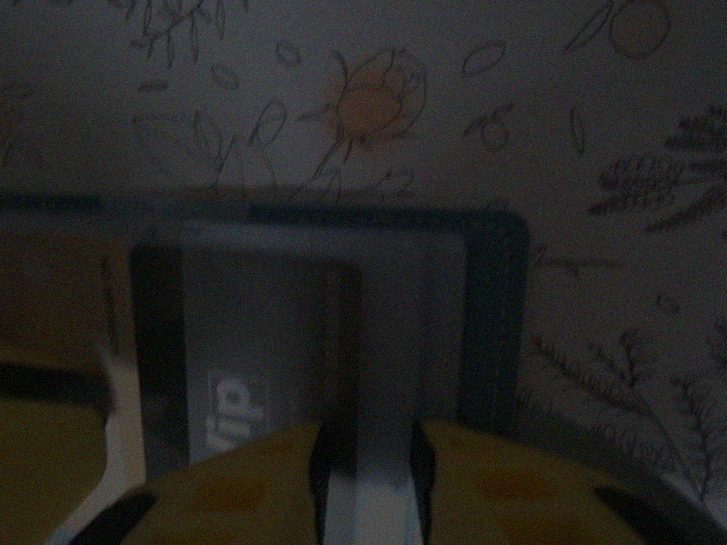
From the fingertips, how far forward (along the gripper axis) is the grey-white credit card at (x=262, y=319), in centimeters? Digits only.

1.0

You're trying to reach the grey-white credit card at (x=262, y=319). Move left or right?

left

